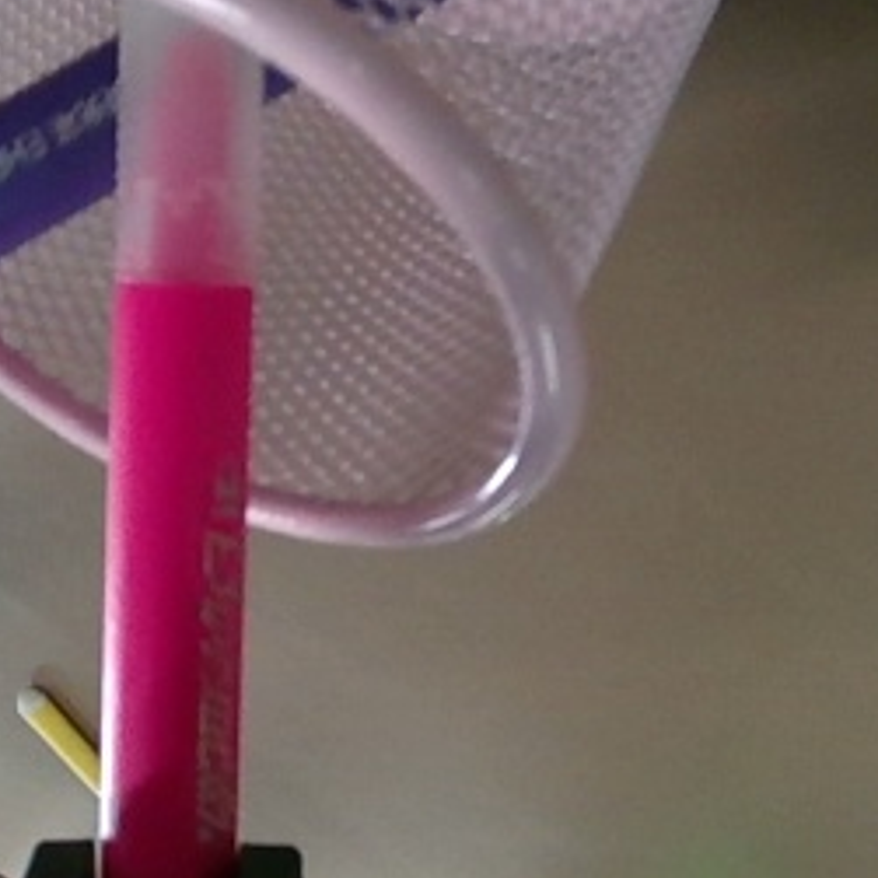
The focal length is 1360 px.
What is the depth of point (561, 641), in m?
0.376
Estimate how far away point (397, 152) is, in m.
0.107
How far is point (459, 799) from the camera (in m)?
0.520
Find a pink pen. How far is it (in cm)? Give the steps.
Position in the image: (187, 82)
Edge pixels: (110, 574), (243, 578)
Size in the image = sqrt((243 - 110)^2 + (578 - 574)^2) = 133 px
Actual size: about 1.3 cm
Distance = focal length * actual size / size in the image = 1360 * 1.3 / 133 = 13.3 cm
